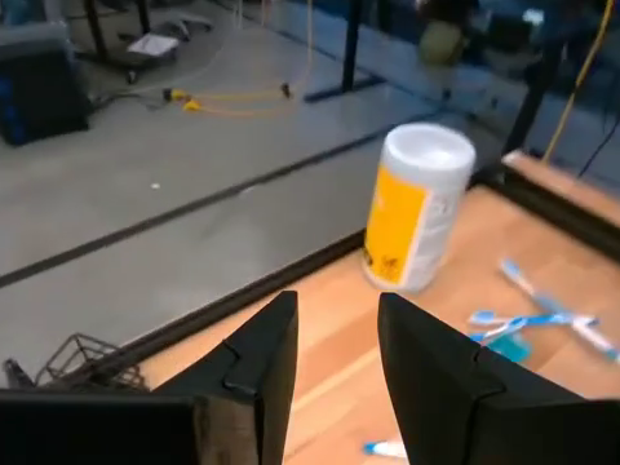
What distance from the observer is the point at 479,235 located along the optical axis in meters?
0.708

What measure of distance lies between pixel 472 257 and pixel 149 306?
1302 mm

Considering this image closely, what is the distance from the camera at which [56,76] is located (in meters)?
2.289

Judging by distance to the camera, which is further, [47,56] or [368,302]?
[47,56]

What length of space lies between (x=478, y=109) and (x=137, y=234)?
100.03 inches

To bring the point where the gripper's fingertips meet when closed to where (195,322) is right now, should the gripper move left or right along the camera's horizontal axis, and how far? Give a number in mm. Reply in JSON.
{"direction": "left", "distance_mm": 153}

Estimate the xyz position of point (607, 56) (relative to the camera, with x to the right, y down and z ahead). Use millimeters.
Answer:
(2141, -1269, 3054)

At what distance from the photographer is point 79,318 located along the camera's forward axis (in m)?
1.532

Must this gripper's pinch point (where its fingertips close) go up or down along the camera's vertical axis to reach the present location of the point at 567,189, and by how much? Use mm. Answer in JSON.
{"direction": "up", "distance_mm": 103}

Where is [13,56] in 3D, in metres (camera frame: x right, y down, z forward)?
(-1.544, -0.918, 2.119)

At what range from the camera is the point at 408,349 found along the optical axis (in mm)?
83

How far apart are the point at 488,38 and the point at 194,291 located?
1723 mm

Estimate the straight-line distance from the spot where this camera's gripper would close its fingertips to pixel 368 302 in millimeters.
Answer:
489

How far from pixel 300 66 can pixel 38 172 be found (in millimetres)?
2190

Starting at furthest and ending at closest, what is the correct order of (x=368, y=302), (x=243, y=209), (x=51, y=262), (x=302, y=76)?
1. (x=302, y=76)
2. (x=243, y=209)
3. (x=51, y=262)
4. (x=368, y=302)

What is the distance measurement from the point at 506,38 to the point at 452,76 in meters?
1.803

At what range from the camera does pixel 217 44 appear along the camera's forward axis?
379.1 cm

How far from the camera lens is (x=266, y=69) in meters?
3.427

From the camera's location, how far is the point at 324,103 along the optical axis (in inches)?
119.04

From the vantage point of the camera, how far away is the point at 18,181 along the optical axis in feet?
6.980

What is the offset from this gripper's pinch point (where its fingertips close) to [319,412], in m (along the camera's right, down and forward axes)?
(0.003, 0.182, 0.356)

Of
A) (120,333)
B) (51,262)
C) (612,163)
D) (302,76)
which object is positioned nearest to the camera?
(120,333)

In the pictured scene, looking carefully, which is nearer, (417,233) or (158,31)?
(417,233)

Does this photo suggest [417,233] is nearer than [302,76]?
Yes

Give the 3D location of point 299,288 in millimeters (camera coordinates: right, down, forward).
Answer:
(-16, 81, 599)

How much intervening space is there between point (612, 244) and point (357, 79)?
117.72 inches

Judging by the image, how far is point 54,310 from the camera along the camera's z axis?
60.97 inches
